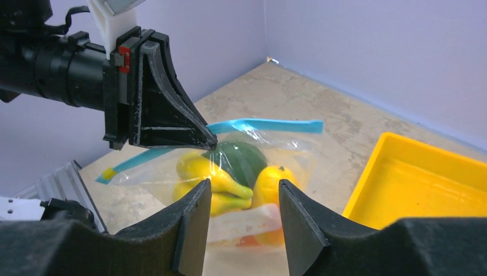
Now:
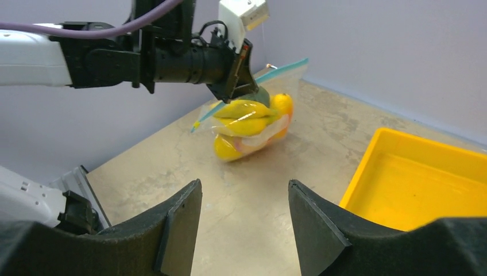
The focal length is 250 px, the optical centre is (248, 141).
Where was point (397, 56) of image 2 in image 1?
[406, 57]
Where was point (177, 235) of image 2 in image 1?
on the gripper
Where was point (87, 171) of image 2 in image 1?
[80, 167]
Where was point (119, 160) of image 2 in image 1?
[114, 156]
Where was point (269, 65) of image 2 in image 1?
[269, 59]
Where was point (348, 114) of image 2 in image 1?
[351, 114]
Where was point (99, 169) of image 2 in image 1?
[93, 165]
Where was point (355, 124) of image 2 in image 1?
[358, 126]
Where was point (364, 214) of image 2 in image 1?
[366, 221]
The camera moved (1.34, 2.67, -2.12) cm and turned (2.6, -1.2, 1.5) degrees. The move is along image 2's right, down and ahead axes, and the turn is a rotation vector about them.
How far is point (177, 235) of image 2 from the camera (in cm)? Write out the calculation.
Match in image 1: it moves with the camera, so can't triangulate
Depth by eye ≈ 9.4 cm
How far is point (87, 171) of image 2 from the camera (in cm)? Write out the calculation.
Match in image 1: (80, 167)
Lens distortion: small
Without the rotation = (80, 167) rotated by (-2.6, 1.2, -1.5) degrees = (87, 182)
Disparity in y = 182 - 171 = 11 px
Pixels from centre = 182 - 141 = 41 px
Depth = (focal length * move down - pixels from centre * move ahead) / disparity = (250 * 2.67 - 41 * (-2.12)) / 11 = (667.5 - (-86.92)) / 11 = 754.42 / 11 = 68.6 cm
